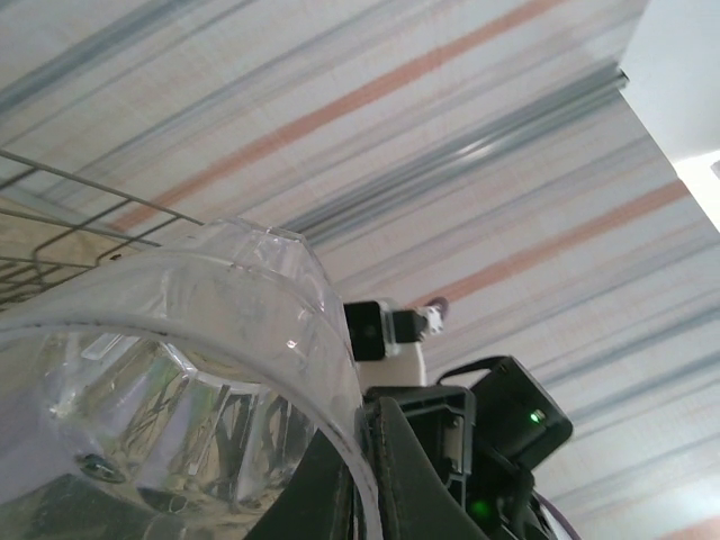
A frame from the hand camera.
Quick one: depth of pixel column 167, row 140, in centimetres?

roughly 58.8 centimetres

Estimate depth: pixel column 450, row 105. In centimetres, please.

roughly 77.1 centimetres

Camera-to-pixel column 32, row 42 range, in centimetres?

roughly 40.9 centimetres

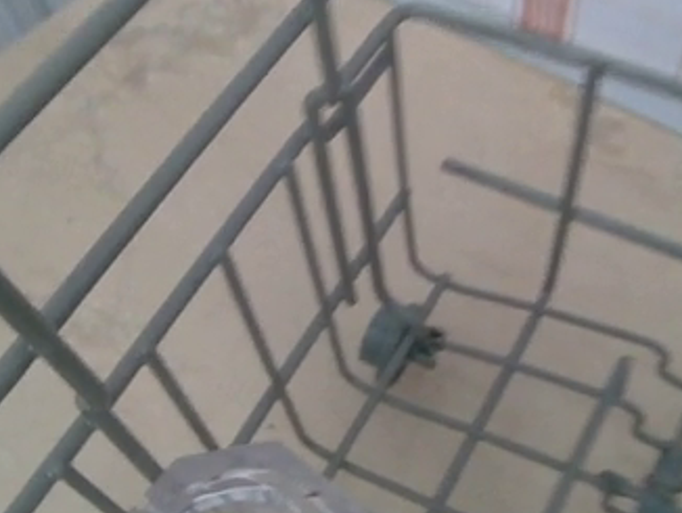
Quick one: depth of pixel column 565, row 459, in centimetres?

roughly 32.5 centimetres

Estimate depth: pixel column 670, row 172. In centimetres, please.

roughly 39.8 centimetres

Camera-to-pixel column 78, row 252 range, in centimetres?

roughly 41.2 centimetres

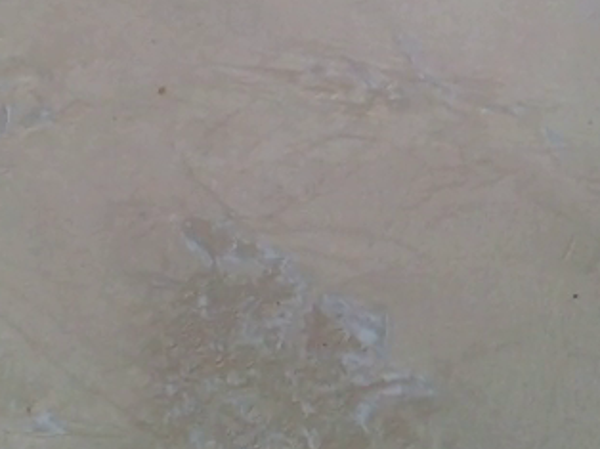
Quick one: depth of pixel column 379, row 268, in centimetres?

roughly 24.1 centimetres

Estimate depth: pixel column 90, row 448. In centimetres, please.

roughly 20.9 centimetres

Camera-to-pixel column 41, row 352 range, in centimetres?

roughly 22.0 centimetres

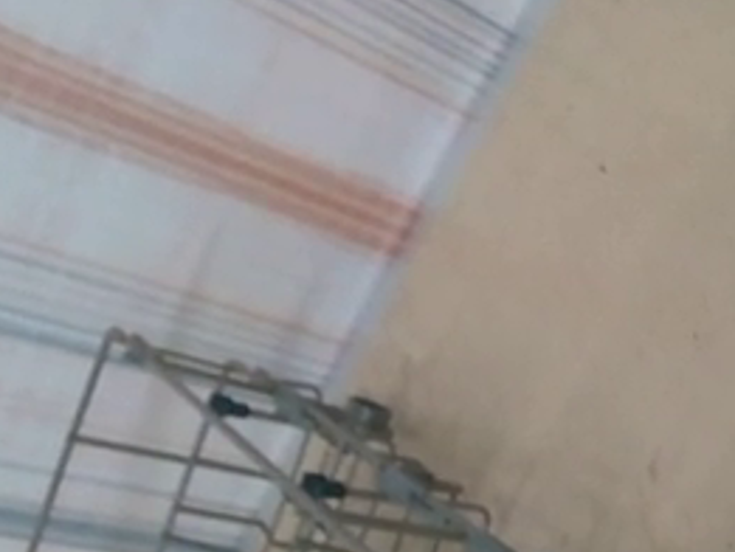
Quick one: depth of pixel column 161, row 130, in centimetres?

roughly 65.0 centimetres

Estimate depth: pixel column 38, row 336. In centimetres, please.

roughly 68.0 centimetres

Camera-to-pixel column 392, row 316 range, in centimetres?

roughly 69.3 centimetres

